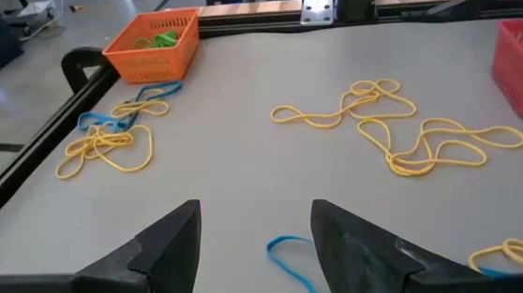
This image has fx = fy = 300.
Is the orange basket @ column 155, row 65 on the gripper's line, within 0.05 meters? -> no
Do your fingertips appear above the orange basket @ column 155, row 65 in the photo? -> no
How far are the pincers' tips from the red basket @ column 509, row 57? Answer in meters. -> 0.365 meters
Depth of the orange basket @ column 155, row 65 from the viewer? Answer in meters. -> 0.426 meters
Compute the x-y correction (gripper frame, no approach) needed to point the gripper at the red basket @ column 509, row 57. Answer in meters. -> right by 0.278 meters / up by 0.051 meters
